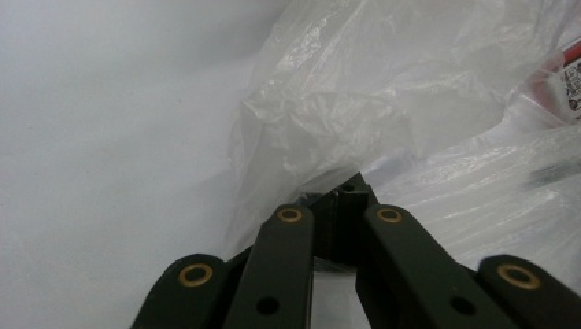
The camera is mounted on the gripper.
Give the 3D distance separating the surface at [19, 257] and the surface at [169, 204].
4.3 cm
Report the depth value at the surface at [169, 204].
10.0 cm
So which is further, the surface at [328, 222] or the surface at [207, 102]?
the surface at [207, 102]
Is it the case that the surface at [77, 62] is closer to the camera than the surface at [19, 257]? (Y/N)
N
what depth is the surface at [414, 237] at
6.6 cm
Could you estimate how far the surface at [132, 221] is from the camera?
9.6 cm
